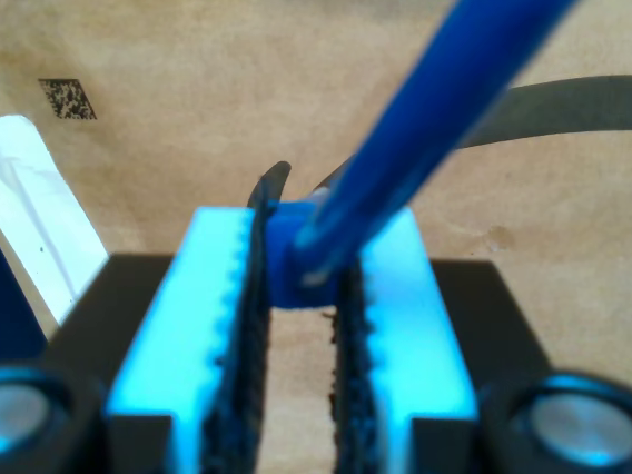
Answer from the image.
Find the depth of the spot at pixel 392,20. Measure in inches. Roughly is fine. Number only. 9
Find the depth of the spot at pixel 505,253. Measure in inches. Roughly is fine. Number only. 11
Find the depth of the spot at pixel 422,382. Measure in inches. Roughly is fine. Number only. 3
